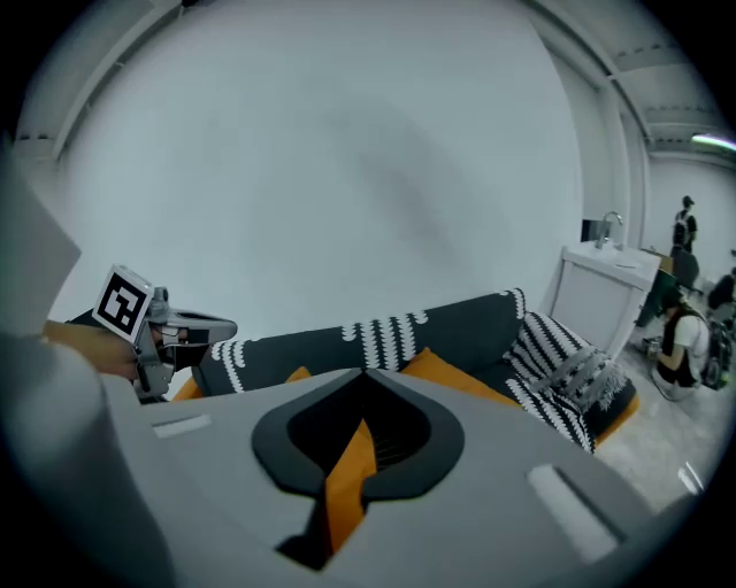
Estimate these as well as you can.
Q: How far is the surface at (253,308) from me, looking through this camera, in m? Reply in plain English.
A: Its depth is about 0.581 meters.
Q: what depth is the backrest at (461,326) at
Use m. Reply in plain English.
A: Around 0.616 meters.
Q: the surface at (411,175) further from lens than the surface at (523,267)
A: no
Q: From the camera, how far is the surface at (455,278), in m? Reply in plain English.
A: Somewhere near 0.626 meters.
Q: What's the camera depth reading for the surface at (292,372), in m? Reply in plain English.
A: Estimated at 0.584 meters.
Q: The backrest at (461,326) is how far from the surface at (411,175), in m? Reply in plain English.
A: Roughly 0.568 meters.
Q: Estimate the camera's range to the surface at (311,331). Use m. Reply in plain English.
A: That's 0.627 meters.
Q: How far does the surface at (488,368) lie from the point of view of this shot, in m? Reply in plain English.
A: Estimated at 0.633 meters.
